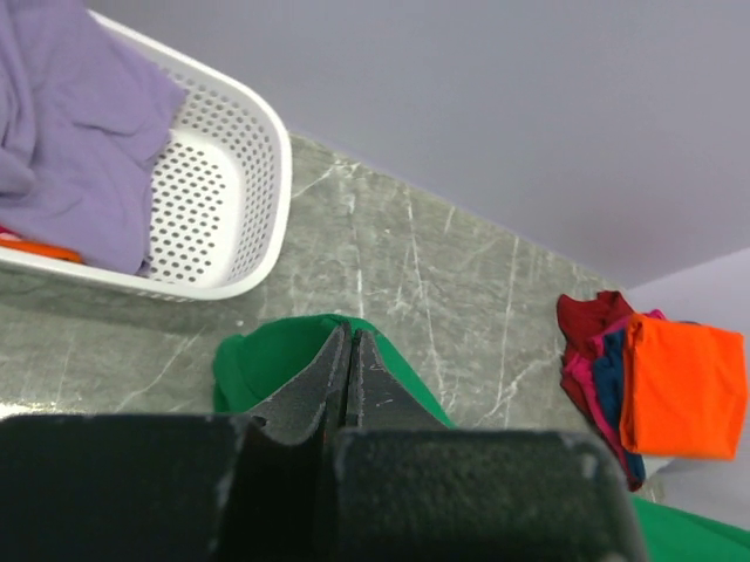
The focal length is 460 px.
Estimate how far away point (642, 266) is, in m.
0.89
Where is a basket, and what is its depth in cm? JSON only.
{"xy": [223, 175], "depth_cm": 51.1}
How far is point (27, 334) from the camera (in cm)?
36.7
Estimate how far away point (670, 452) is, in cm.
65.0
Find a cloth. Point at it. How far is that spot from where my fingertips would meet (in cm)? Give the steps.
Where the fingertips would meet: pixel (355, 338), depth ≈ 14.9 cm
Cloth: pixel (686, 377), depth ≈ 67.0 cm
Forward = object depth - fingertip depth = 67.0 - 14.9 = 52.1 cm
Right of the fingertips ≈ 46.8 cm
Down from the fingertips ≈ 12.1 cm
Straight-line distance = √(forward² + right² + down²) = √(52.1² + 46.8² + 12.1²) = 71.1 cm
